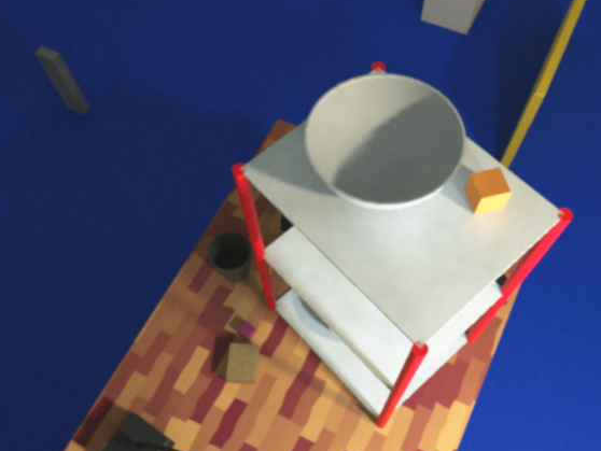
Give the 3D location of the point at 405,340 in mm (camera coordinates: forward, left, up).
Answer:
(879, -162, -178)

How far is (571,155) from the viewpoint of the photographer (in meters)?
2.161

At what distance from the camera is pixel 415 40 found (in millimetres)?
2462

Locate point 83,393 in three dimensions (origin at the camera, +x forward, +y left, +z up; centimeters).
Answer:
(180.9, 69.3, -53.7)

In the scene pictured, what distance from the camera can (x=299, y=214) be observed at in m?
0.707

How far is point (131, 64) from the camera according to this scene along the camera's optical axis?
96.99 inches

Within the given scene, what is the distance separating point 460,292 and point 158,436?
646 mm

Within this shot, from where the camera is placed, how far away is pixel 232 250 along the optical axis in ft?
3.983

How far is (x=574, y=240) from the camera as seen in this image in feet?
6.546

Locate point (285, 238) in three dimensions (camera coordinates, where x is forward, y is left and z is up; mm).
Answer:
(971, 24, -22)

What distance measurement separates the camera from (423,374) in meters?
1.098

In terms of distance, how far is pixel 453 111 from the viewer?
69.3 centimetres

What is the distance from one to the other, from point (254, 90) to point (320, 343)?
147.5 centimetres

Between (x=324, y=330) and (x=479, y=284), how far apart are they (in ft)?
1.763

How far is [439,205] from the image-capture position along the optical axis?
705 millimetres

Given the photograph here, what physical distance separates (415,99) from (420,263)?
21.0cm

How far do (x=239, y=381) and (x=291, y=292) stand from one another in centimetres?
21.3
